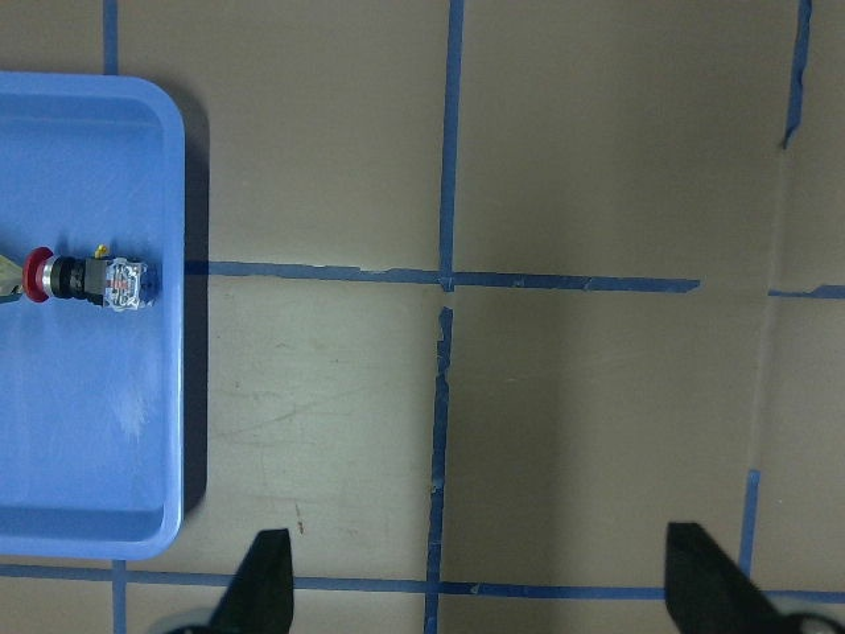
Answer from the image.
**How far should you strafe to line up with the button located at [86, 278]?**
Measured left/right from the fingertips, the button located at [86, 278] sits 24.2 centimetres left.

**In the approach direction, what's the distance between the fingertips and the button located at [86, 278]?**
Projected onto the approach axis, the distance from the fingertips to the button located at [86, 278] comes to 25.6 centimetres.

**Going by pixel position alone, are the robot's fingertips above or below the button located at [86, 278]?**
In the 2D image, the robot's fingertips are below the button located at [86, 278].

